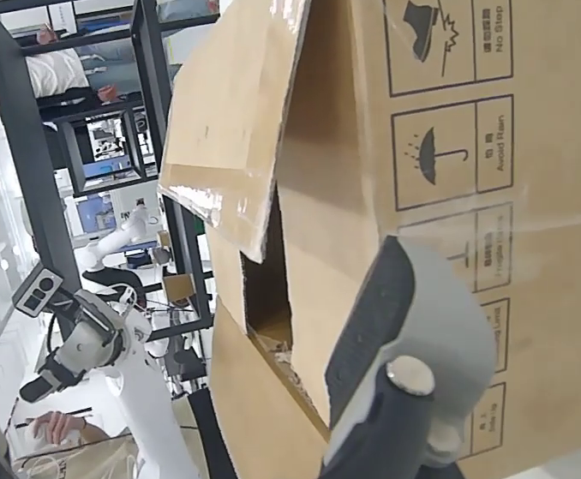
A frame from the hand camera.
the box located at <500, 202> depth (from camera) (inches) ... 7.0
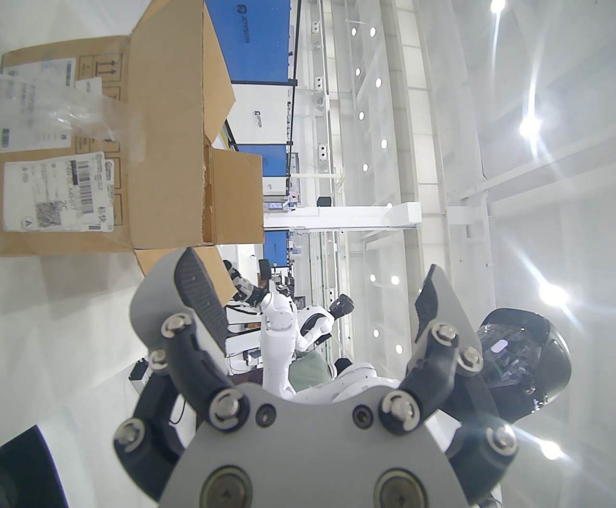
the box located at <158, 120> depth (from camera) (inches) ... 7.9
